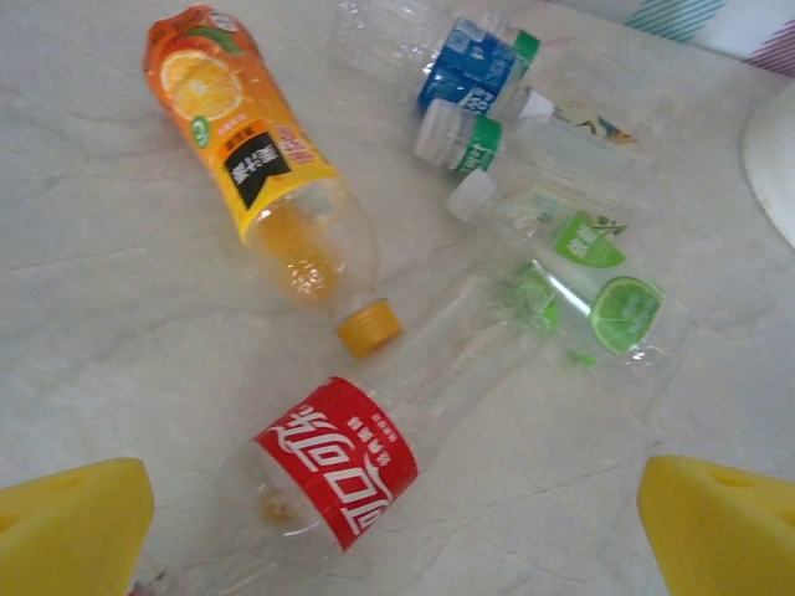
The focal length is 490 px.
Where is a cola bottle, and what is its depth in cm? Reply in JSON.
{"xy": [336, 466], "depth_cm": 18.8}
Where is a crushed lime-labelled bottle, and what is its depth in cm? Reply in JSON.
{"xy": [596, 304], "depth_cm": 27.4}
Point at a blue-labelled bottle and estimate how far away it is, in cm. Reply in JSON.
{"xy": [466, 62], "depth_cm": 31.3}
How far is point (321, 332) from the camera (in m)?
0.273
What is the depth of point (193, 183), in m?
0.283
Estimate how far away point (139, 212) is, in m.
0.266
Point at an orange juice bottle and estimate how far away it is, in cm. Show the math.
Position in the image: (249, 149)
Edge pixels: (229, 209), (318, 152)
Apparent size = √((318 − 229)² + (209 − 152)²) = 106 px
Actual size ≈ 5.4 cm
Depth = focal length × actual size ÷ apparent size = 490 × 5.4 ÷ 106 = 25.0 cm
